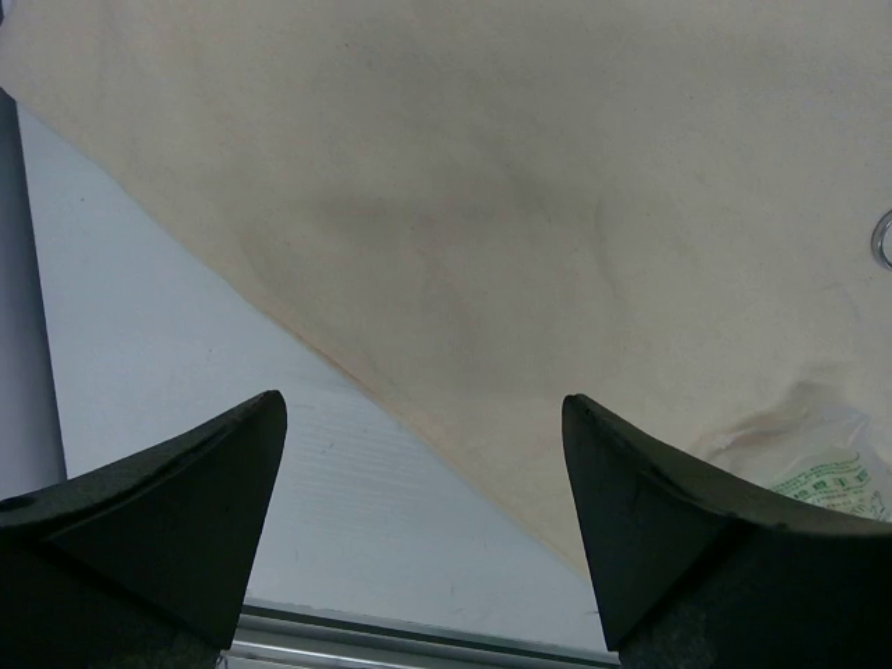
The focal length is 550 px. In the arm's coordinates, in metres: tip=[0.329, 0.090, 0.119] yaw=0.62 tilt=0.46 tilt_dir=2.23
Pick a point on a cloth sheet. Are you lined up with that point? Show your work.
Cloth sheet: pixel (509, 205)
Where the gripper would land: (439, 286)
Offset right in the image ≈ 0.029 m
Offset up in the image ≈ 0.035 m
Image right, in the arm's axes = (cos(yaw), sin(yaw)) = (cos(0.62), sin(0.62)) = (0.814, 0.581)
Image up, in the arm's axes = (-sin(yaw), cos(yaw)) = (-0.581, 0.814)
Move = offset right × image right + offset up × image up = 0.029 × (0.814, 0.581) + 0.035 × (-0.581, 0.814) = (0.003, 0.045) m
Goal = tip + move = (0.329, 0.090) + (0.003, 0.045) = (0.332, 0.135) m
Distance to move = √(0.003² + 0.045²) = 0.045 m
Lined up (within 0.02 m)? 0.045 ≥ 0.02, so no
